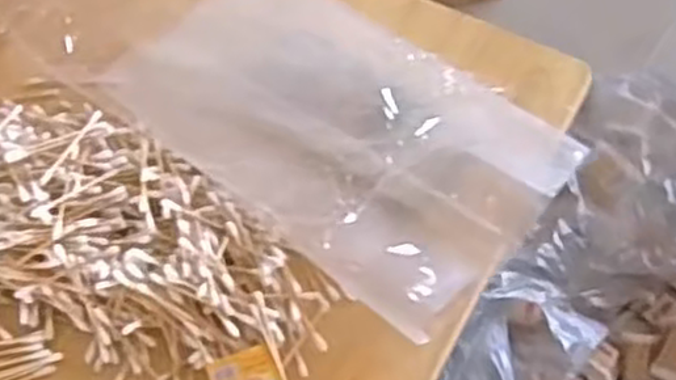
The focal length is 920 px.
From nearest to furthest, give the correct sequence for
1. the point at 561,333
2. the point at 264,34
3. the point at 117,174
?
the point at 117,174, the point at 264,34, the point at 561,333

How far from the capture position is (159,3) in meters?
0.692

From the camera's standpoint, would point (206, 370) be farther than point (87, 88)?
No

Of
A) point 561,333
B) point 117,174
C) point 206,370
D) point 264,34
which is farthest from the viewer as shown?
point 561,333

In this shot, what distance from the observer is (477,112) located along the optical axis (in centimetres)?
60.5

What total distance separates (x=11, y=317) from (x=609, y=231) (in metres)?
0.693

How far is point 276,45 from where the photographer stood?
65.4cm

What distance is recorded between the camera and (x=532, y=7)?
1.431 metres

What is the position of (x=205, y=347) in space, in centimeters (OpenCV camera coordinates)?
(-7.9, 9.4, 54.8)

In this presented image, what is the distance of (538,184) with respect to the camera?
0.584 m

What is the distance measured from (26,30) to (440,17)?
11.89 inches

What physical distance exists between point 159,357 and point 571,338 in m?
0.560

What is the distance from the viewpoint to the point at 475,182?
579mm

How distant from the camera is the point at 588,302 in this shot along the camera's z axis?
3.316 ft

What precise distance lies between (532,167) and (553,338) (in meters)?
0.429

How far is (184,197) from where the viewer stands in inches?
23.02

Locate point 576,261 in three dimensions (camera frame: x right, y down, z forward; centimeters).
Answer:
(26.6, 8.0, 102.9)

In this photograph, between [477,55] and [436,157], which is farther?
[477,55]

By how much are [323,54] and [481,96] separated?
11.5cm

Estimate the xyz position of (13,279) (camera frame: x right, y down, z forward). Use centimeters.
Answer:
(-19.9, 5.5, 56.2)

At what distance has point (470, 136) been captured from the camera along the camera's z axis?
1.966ft

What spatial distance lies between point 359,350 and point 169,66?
243mm

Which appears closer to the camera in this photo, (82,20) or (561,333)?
(82,20)
